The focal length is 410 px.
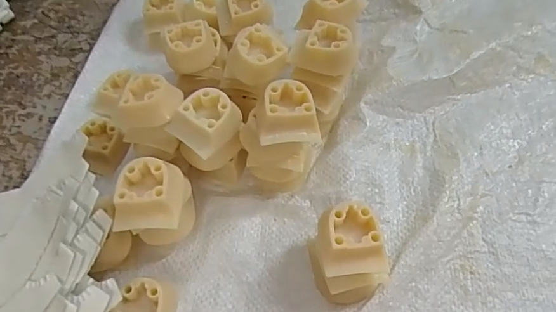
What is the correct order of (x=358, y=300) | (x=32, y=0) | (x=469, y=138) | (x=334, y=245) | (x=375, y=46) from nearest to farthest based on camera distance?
(x=334, y=245)
(x=358, y=300)
(x=469, y=138)
(x=375, y=46)
(x=32, y=0)

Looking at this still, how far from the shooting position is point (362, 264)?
0.24 metres

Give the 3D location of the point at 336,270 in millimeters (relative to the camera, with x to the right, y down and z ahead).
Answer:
(34, 67, 237)

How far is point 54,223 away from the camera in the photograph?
0.24m

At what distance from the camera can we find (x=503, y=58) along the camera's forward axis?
365 mm

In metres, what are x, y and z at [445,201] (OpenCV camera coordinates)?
(0.120, 0.033, 0.292)

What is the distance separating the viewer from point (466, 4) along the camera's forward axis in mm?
421

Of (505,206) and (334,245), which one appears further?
(505,206)

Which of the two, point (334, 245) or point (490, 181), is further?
point (490, 181)

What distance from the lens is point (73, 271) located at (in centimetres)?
23.2

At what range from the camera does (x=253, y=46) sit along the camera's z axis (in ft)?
0.96

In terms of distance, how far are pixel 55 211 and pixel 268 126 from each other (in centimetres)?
13.8

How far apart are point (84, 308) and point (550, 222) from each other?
1.020 ft

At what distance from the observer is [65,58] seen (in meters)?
0.38

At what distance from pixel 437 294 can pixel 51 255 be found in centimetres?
23.9

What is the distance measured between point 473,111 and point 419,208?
109mm

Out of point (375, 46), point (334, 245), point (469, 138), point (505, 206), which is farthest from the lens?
point (375, 46)

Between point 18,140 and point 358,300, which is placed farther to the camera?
point 18,140

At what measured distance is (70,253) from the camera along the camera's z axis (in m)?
0.23

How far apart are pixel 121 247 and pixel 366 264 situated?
6.03 inches

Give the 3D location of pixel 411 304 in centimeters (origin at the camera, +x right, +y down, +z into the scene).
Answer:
(8.5, 9.5, 25.9)

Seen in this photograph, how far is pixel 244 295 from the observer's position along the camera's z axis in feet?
0.86

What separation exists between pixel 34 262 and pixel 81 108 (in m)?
0.14
